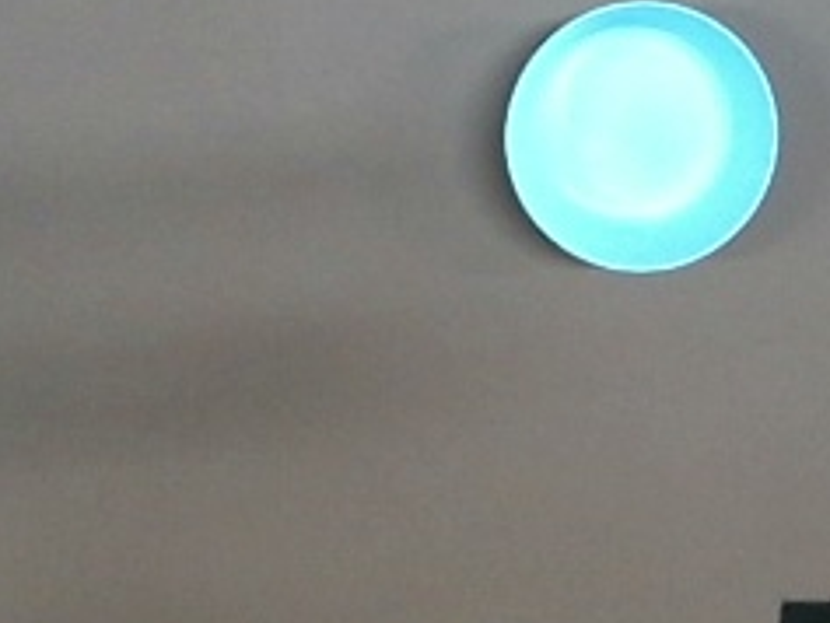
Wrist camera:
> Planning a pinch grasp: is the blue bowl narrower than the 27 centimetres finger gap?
yes
